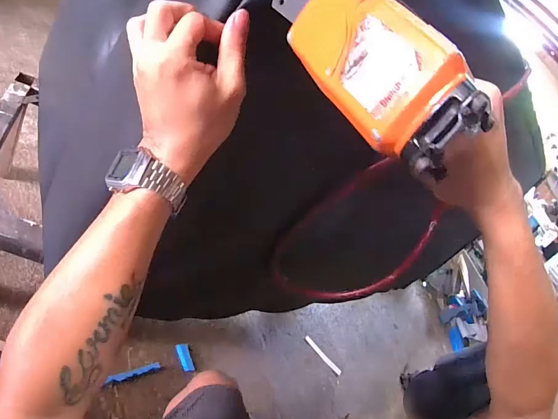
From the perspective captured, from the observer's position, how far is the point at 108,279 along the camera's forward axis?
227mm

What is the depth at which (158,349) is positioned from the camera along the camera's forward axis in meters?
0.957

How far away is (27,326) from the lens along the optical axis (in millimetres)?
200

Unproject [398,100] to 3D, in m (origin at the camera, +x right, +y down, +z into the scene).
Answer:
(0.052, -0.044, 0.151)

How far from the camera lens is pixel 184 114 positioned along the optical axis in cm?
23.5

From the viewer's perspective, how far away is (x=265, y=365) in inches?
45.90

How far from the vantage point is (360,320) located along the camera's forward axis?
1.707m

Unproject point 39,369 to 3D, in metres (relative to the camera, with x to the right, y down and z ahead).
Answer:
(-0.146, 0.109, 0.192)

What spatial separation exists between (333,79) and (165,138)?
0.127 m

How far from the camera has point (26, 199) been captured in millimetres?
938

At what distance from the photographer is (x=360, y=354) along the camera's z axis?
1.544m

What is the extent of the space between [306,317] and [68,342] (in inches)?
52.51

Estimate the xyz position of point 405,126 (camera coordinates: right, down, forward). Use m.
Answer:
(0.055, -0.033, 0.151)

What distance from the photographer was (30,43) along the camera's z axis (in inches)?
55.14
